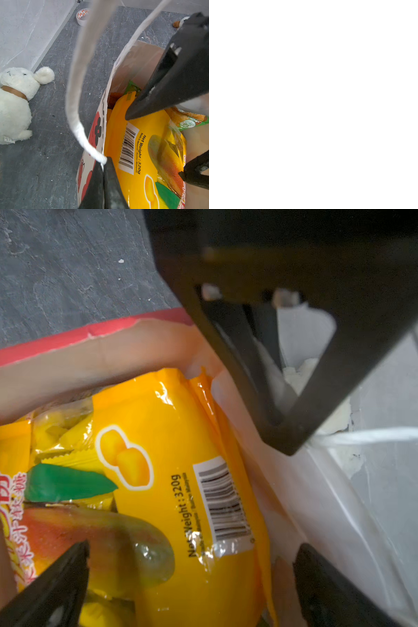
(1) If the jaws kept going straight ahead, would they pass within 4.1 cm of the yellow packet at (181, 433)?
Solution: yes
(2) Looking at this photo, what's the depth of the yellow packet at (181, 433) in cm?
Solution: 11
